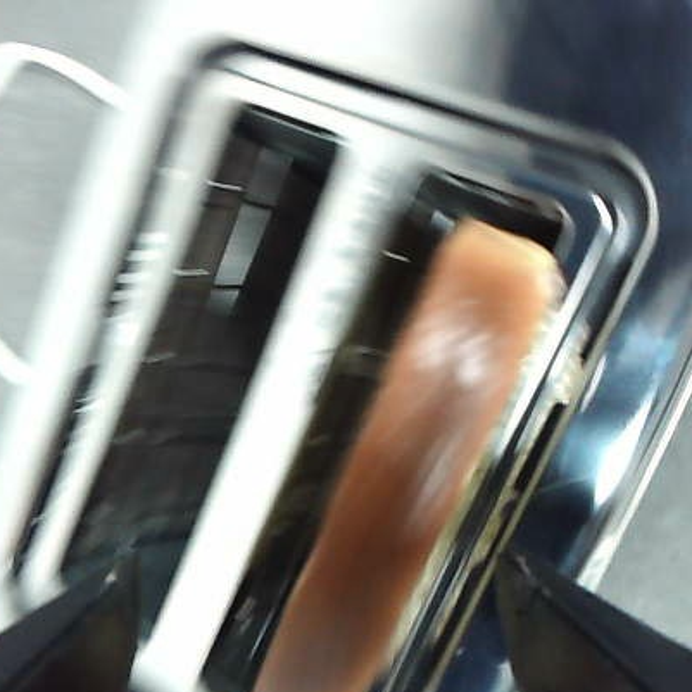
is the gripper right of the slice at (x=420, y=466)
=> No
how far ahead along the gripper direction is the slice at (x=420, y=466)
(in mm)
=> 10
